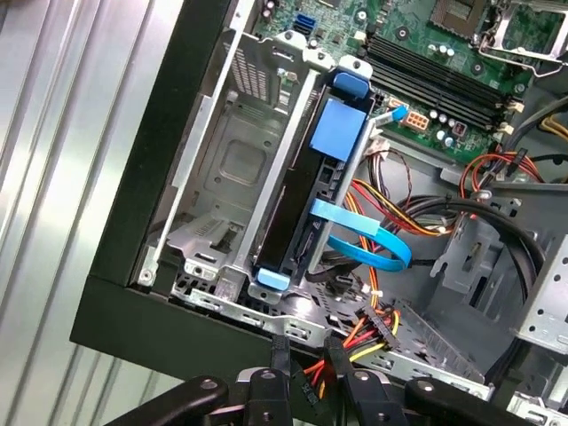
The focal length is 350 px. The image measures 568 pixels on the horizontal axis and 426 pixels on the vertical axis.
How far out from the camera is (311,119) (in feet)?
0.58

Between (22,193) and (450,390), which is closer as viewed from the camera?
(450,390)

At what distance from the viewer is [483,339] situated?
25.3 cm

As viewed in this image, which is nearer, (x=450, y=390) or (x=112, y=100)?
(x=450, y=390)

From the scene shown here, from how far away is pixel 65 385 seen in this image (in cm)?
35.0

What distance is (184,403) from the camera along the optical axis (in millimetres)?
91

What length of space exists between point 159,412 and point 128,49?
0.32m

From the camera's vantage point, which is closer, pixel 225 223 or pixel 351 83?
pixel 351 83

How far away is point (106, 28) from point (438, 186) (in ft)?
1.11

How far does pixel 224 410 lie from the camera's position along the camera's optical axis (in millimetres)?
98

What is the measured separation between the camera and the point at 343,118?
0.17m

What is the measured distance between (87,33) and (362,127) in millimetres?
279

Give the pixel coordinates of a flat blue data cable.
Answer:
(364,232)

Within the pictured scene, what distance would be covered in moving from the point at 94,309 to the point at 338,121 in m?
0.15

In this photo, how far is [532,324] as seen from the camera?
0.610 feet

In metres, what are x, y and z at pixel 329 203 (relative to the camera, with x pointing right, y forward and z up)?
(0.022, 0.171, 0.007)

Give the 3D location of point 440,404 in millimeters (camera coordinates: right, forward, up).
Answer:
(44, 98, -53)

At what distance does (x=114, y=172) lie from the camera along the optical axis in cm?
32.8

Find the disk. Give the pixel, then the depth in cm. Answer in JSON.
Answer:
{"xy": [342, 132], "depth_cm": 17.5}
